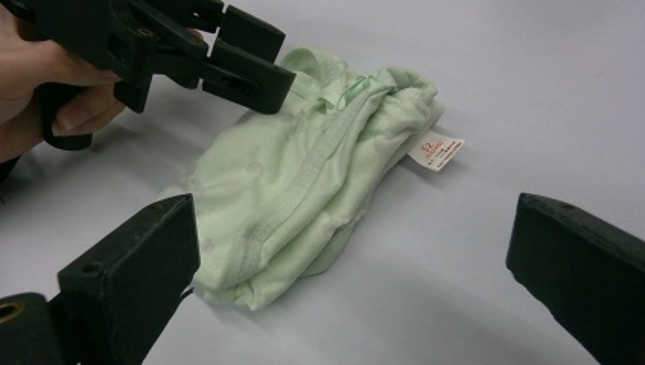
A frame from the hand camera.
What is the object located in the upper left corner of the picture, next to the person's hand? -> It is a black mechanical gripper device held by the person.
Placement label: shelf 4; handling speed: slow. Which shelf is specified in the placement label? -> Shelf 4.
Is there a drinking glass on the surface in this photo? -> No, there is not.
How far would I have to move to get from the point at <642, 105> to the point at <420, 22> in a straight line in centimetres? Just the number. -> 14
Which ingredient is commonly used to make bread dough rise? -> Yeast.
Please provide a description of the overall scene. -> A crumpled, pale green piece of fabric with a small white tag lies on a plain, light-coloured surface. A person's hand holds a black gripping device at the upper left, and two dark gripper jaws extend into view from the lower left and the right.
